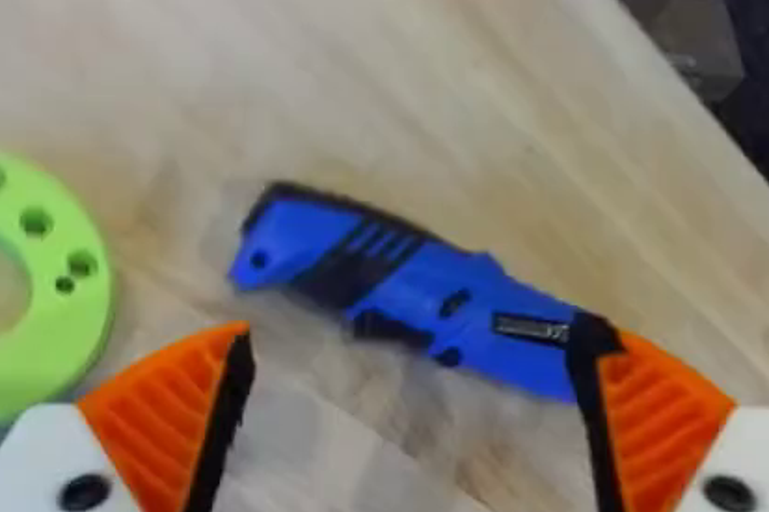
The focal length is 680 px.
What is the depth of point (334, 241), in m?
0.259
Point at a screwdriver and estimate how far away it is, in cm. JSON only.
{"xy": [421, 300], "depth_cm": 27.1}
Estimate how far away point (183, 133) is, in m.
0.269
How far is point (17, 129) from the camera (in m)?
0.239
